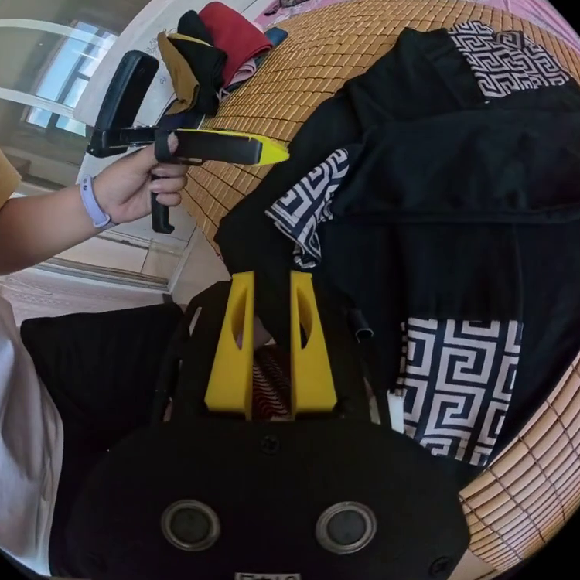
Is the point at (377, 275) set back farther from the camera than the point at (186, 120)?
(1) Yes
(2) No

2

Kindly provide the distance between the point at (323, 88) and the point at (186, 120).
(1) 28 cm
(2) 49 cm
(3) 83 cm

2

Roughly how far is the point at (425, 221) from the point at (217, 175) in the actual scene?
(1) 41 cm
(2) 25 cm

1

